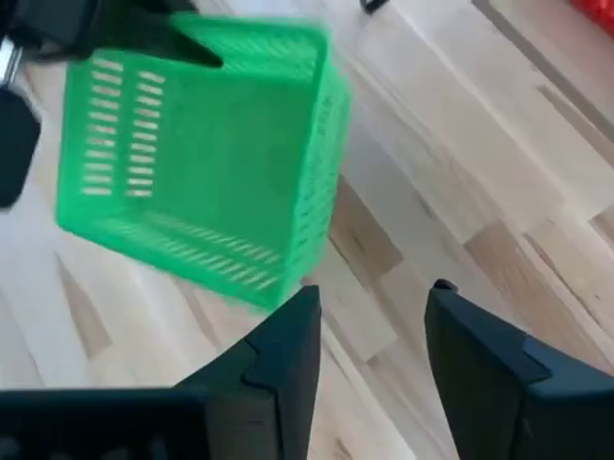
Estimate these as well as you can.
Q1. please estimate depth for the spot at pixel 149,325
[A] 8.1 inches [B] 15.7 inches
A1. B

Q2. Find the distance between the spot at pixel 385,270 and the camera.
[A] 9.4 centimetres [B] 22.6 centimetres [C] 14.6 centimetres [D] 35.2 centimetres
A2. D

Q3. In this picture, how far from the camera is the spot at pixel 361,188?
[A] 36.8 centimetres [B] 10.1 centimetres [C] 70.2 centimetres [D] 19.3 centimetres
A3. A

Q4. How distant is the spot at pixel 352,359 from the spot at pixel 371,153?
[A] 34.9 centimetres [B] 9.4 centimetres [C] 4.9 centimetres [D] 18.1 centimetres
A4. D

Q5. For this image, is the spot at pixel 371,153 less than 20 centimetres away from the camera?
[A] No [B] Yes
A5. A

